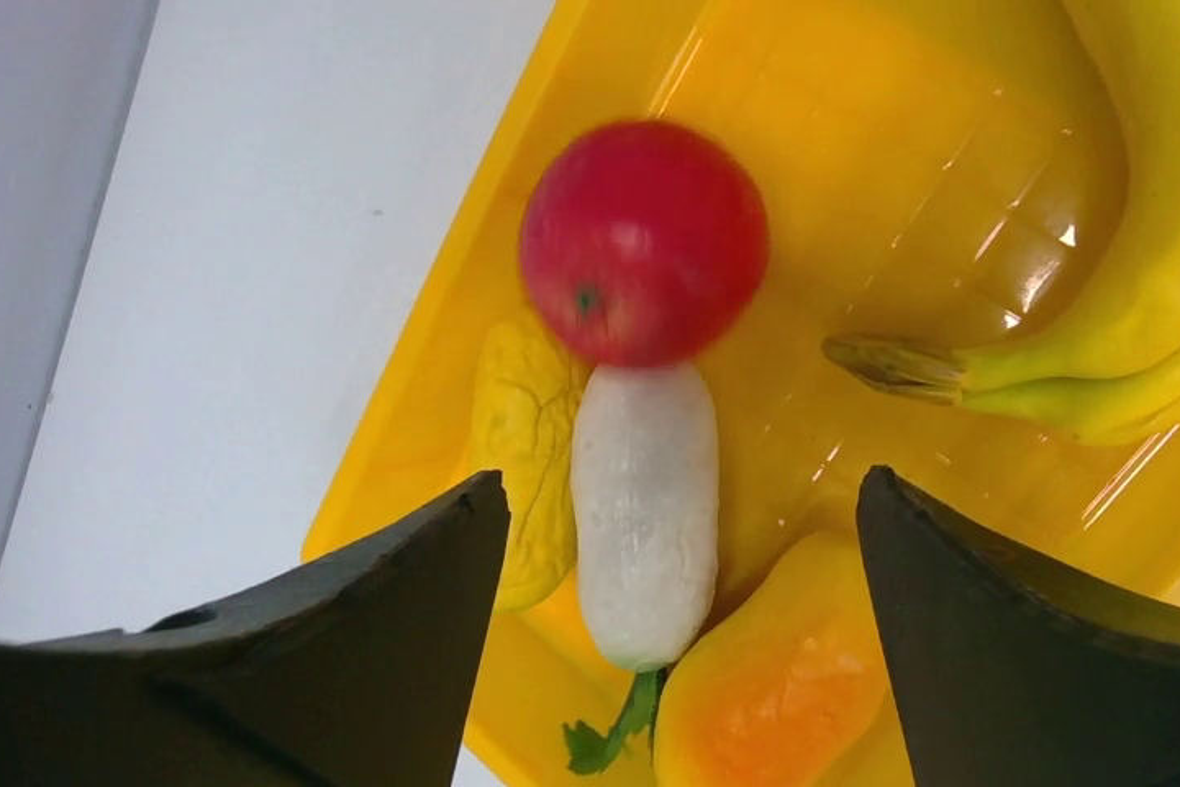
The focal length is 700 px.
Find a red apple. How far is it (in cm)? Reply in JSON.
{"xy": [644, 225], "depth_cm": 20.5}
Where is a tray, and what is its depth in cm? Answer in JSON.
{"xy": [910, 113], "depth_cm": 24.0}
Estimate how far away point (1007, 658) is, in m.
0.080
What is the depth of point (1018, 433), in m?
0.239
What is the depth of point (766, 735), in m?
0.232
